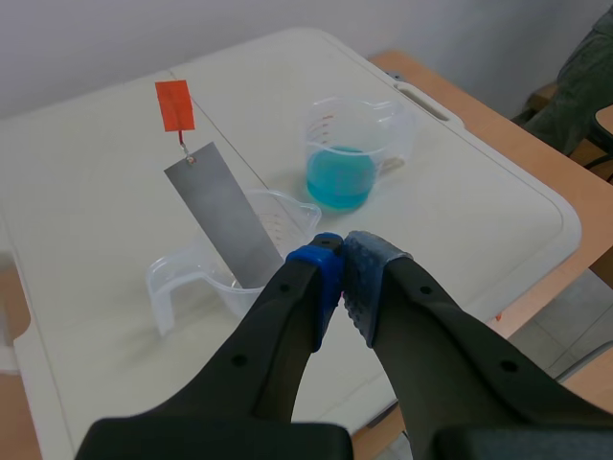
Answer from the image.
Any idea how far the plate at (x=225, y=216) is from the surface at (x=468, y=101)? 912 millimeters.
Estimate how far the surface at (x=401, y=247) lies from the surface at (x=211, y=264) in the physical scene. 188 millimeters.
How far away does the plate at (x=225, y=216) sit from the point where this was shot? 294 millimeters.
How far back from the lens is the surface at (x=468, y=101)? 986 millimeters.
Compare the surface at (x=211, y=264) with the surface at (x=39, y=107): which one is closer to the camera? The surface at (x=211, y=264).
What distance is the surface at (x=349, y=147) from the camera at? 430 millimeters.
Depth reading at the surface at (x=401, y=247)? 378 millimeters.
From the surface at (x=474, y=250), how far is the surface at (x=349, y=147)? 176 millimeters.
